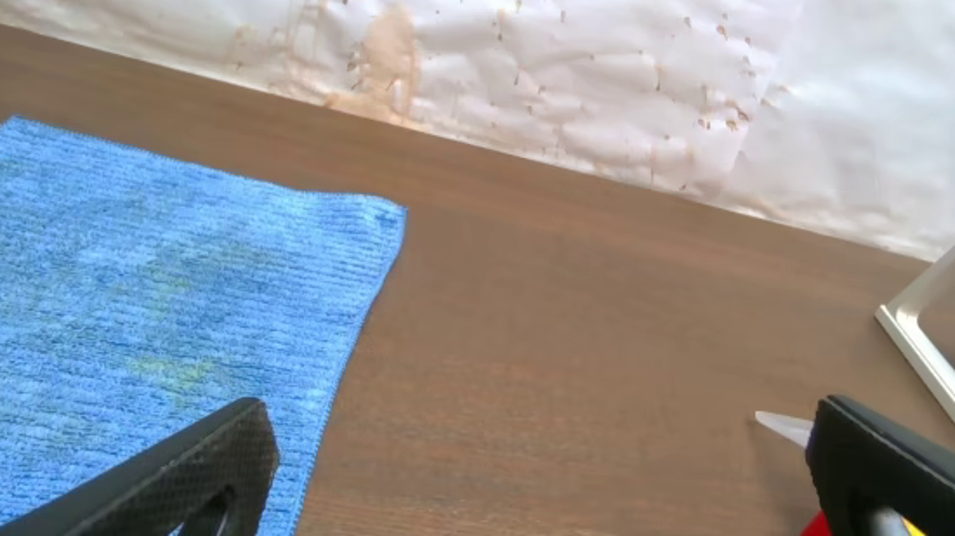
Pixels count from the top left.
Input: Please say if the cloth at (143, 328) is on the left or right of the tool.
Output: Left.
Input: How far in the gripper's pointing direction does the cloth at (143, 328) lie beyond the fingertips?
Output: 0.157 metres.
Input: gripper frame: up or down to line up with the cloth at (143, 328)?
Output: Down.
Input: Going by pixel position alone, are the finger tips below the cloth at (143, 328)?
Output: Yes.
